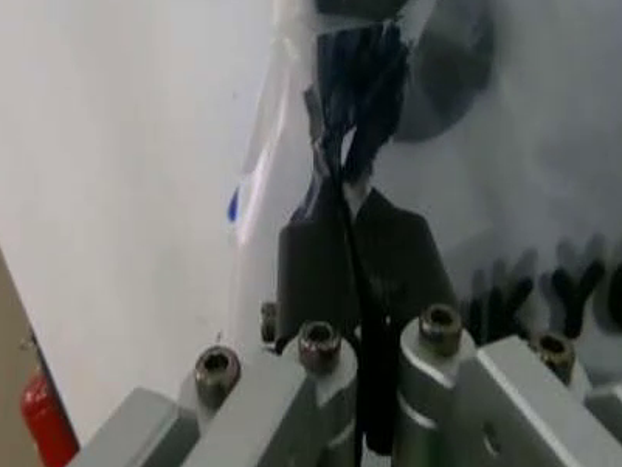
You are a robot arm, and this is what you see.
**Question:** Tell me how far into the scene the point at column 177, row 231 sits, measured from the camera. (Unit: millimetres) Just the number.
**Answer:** 355

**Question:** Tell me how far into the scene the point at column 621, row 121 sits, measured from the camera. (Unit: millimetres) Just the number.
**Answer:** 130

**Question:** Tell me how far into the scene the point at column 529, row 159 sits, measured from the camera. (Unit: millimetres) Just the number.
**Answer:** 149

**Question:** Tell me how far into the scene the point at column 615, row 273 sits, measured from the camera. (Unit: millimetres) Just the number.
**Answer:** 139

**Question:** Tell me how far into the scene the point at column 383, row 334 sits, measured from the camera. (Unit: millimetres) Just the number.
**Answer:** 101

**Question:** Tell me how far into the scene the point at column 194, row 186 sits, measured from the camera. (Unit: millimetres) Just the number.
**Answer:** 321

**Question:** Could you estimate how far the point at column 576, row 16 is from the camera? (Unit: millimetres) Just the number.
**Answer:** 132

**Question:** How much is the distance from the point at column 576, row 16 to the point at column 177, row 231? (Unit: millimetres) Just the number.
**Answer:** 280

